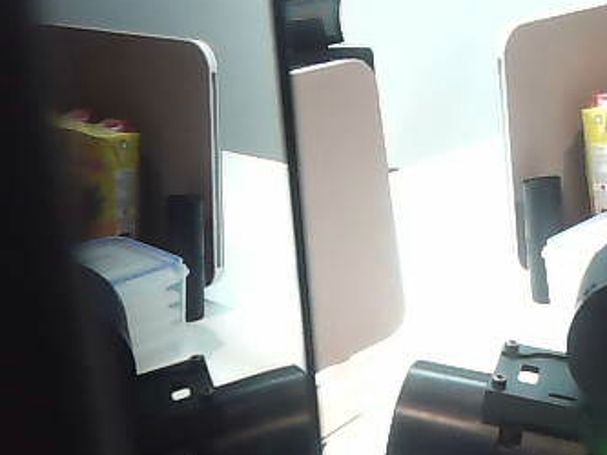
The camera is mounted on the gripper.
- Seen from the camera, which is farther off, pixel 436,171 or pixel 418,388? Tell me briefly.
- I think pixel 436,171.
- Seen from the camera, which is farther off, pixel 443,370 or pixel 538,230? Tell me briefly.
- I think pixel 538,230.
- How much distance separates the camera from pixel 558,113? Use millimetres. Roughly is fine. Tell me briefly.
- Somewhere near 1087 mm.
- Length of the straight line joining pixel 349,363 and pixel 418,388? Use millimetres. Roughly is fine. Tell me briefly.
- That's roughly 684 mm.
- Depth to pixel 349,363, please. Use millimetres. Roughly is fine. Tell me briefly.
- Estimated at 982 mm.
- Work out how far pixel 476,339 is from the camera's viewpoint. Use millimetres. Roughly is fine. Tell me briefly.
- Somewhere near 995 mm.
